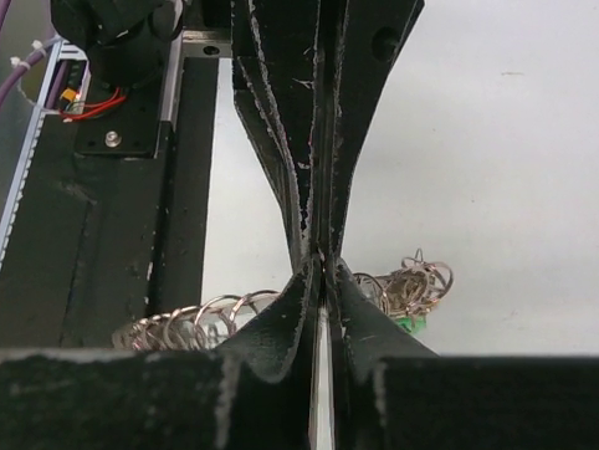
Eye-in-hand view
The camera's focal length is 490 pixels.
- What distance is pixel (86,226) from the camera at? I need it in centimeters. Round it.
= 42
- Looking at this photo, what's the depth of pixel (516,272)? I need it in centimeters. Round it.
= 40
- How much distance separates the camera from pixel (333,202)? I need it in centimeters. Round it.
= 15
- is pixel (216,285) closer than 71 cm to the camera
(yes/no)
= yes
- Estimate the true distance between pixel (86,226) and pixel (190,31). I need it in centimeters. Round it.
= 29
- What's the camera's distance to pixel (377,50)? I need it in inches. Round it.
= 5
